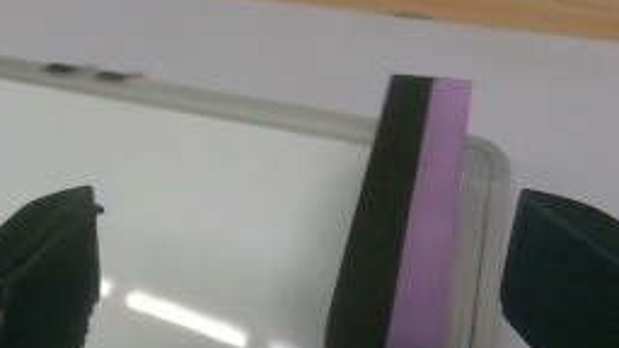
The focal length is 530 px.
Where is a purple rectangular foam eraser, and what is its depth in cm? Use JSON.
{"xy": [390, 303], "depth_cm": 13.3}
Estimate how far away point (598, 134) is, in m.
0.235
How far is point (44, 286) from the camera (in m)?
0.073
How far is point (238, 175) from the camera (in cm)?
23.1
